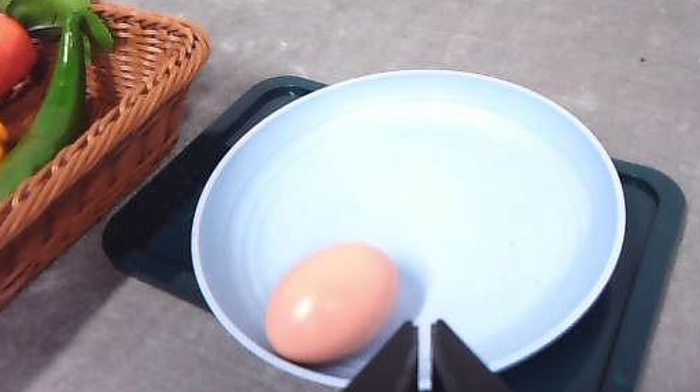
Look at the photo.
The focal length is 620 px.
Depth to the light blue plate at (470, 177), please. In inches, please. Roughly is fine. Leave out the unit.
13
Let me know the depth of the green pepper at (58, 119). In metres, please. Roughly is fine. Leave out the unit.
0.34
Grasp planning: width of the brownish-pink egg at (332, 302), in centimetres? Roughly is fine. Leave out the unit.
4
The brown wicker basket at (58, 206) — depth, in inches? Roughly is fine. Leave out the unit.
12
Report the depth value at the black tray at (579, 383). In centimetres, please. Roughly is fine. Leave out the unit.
25
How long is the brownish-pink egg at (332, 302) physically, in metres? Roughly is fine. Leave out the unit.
0.06
